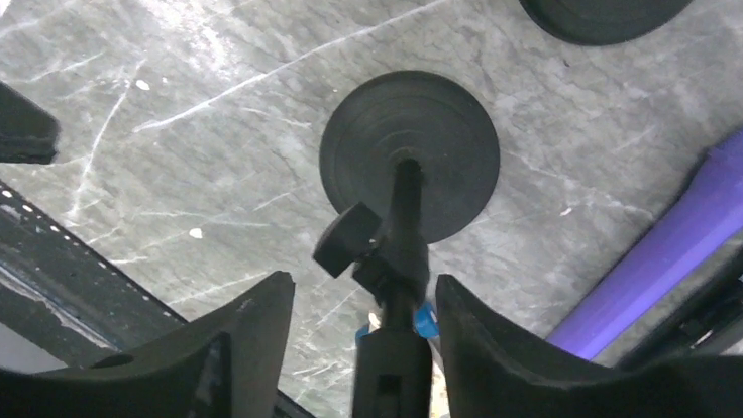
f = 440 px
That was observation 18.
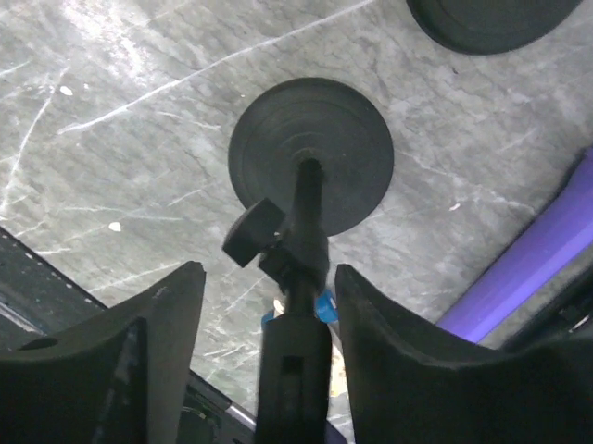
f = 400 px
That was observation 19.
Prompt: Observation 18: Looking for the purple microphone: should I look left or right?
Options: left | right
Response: right

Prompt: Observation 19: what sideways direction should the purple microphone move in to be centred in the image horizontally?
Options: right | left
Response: left

